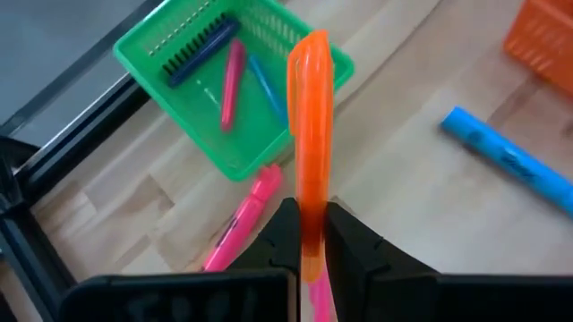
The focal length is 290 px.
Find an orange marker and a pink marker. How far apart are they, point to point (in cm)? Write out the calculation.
Orange marker: at (309, 85), depth ~ 9.0 cm
Pink marker: at (235, 59), depth ~ 25.4 cm
Offset in the image plane ~ 8.6 cm
Depth offset = 25.4 - 9.0 = 16.4 cm
Distance = sqrt(offset in the image plane**2 + depth offset**2) = sqrt(8.6**2 + 16.4**2) = 18.5 cm
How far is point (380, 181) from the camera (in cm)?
22.3
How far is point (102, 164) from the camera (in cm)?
25.8
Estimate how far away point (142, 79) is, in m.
0.21
